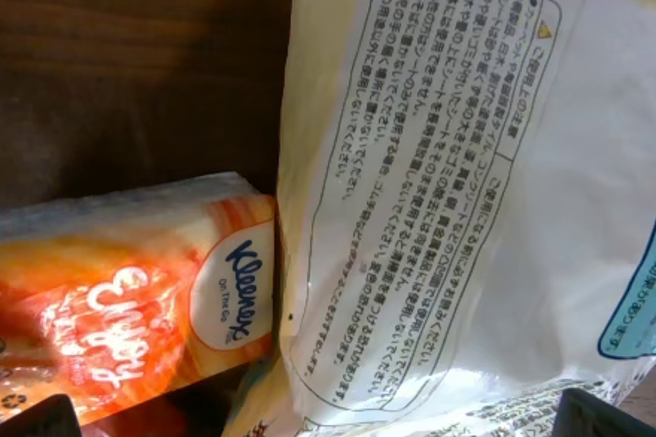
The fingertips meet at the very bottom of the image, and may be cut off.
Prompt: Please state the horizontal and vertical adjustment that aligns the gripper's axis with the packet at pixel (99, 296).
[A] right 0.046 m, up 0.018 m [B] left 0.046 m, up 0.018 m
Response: [B]

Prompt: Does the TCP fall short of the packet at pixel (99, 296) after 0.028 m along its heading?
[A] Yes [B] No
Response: [B]

